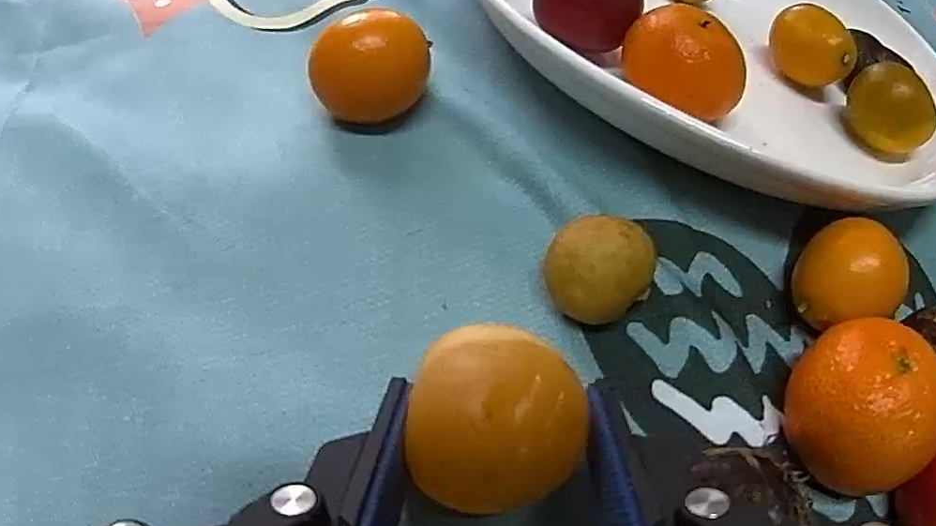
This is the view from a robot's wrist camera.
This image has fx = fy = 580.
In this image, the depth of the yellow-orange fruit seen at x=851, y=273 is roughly 14 cm.
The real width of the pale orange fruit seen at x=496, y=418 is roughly 3 cm.
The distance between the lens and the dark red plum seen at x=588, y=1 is 19 cm.
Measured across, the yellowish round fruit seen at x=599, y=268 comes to 3 cm.
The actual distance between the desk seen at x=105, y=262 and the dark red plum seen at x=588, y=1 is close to 17 cm.
